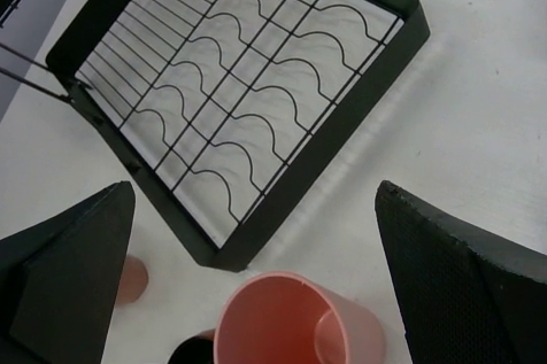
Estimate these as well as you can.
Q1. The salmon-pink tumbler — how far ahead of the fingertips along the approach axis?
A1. 0.010 metres.

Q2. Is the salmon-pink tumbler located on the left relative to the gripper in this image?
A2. No.

